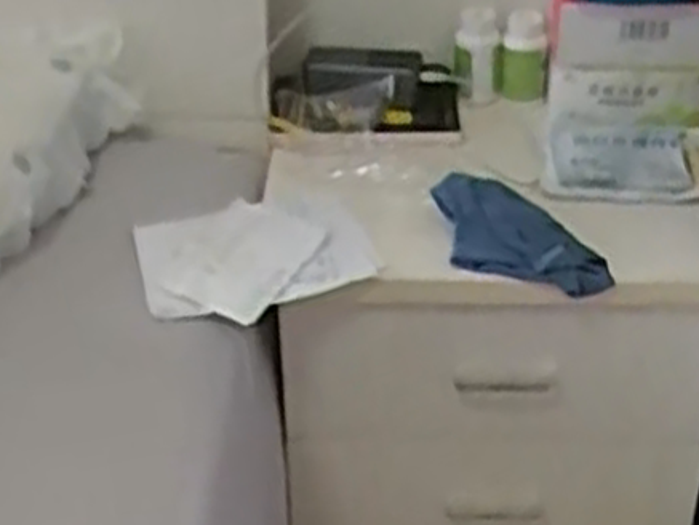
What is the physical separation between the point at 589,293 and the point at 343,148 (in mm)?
330

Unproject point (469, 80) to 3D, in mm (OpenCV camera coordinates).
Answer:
(133, -201, 1348)

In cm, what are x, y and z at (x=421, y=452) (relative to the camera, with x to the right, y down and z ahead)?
(7.6, 19.9, 126.6)

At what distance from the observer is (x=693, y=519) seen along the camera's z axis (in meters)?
1.281

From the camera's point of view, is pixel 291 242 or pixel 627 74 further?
pixel 627 74

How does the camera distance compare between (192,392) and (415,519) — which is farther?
(415,519)

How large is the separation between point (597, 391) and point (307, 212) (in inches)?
13.33

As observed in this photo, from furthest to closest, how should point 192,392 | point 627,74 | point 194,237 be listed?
point 627,74, point 194,237, point 192,392

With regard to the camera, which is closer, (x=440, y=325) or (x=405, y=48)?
(x=440, y=325)

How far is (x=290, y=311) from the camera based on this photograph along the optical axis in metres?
1.124

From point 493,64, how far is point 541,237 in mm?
306

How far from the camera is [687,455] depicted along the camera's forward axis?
123.6cm

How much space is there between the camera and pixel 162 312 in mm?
1092

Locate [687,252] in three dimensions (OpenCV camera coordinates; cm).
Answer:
(32.7, -1.0, 116.3)

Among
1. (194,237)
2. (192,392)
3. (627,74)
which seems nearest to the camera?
(192,392)

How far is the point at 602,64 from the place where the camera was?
128.6 centimetres

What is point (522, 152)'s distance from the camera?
4.530ft

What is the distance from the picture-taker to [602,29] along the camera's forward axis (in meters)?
1.280

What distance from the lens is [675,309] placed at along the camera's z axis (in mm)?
1130

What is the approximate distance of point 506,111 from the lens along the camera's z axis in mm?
1396

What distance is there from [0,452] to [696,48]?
31.76 inches

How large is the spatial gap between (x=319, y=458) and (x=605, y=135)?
0.465m

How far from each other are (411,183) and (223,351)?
0.282 m
